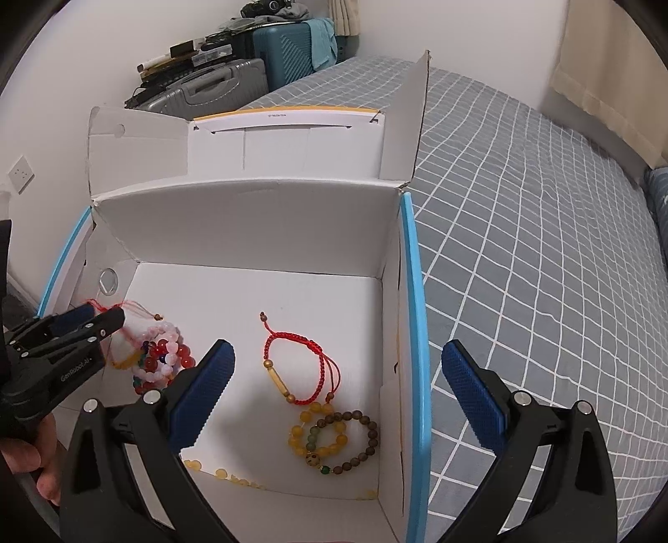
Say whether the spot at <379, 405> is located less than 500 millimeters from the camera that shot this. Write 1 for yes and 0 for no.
1
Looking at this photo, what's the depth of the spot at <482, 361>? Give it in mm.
219 millimeters.
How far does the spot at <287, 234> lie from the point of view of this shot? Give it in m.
0.223 meters.
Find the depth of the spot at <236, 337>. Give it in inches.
9.1 inches.
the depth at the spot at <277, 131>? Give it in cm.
36.1 centimeters.
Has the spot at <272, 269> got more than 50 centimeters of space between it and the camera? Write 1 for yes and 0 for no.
0
